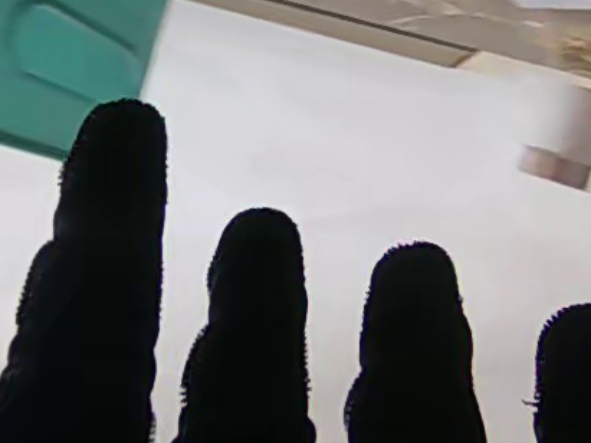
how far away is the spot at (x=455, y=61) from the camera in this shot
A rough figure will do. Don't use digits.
twenty-three inches
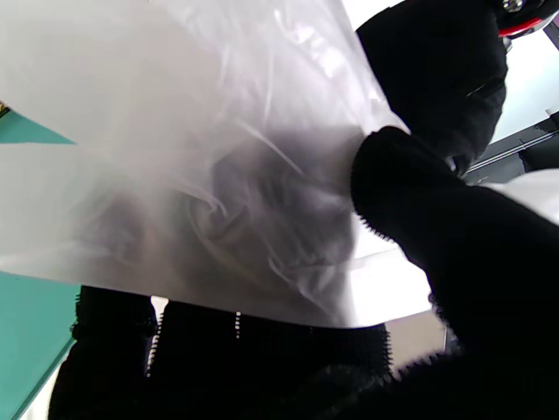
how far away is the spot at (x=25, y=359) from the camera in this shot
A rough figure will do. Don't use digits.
eight inches
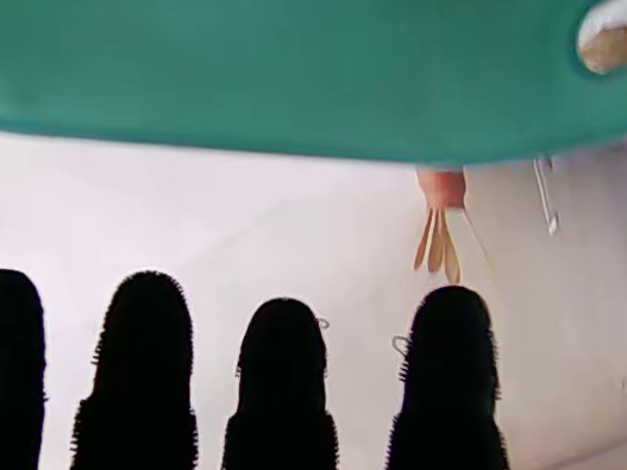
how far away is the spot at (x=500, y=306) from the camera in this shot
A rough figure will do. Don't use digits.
twenty-eight inches
